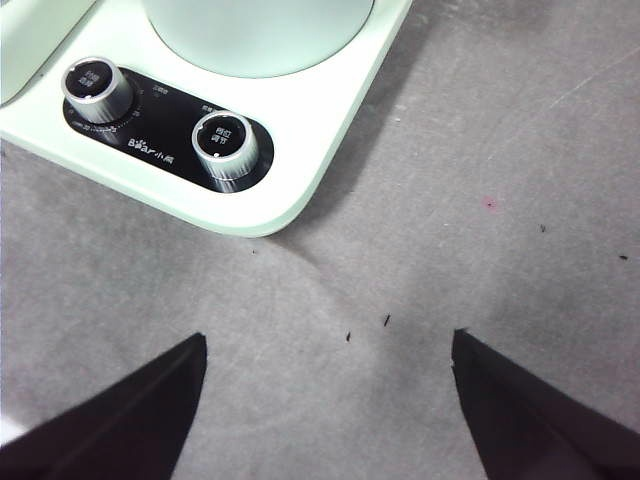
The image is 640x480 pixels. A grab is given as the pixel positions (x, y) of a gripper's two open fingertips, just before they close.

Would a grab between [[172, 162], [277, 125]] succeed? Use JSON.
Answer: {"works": true}

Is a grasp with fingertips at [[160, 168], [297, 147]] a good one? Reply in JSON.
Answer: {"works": true}

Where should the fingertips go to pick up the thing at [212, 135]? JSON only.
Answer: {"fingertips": [[182, 168], [273, 135]]}

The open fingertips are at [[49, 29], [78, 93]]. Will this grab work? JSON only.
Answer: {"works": false, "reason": "finger_hits_object"}

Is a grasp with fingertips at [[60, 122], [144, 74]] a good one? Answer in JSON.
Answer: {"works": true}

